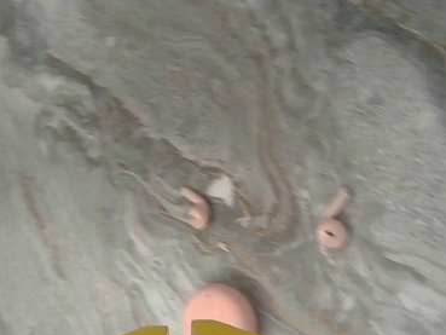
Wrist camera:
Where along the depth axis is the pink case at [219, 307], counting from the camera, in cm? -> 28.0 cm.
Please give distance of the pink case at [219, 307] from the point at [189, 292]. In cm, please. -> 4.2 cm.
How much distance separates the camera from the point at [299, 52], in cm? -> 30.6 cm.
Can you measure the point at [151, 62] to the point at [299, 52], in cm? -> 12.5 cm.
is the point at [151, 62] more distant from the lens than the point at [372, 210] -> Yes.
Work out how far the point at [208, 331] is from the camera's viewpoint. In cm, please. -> 8.5 cm.
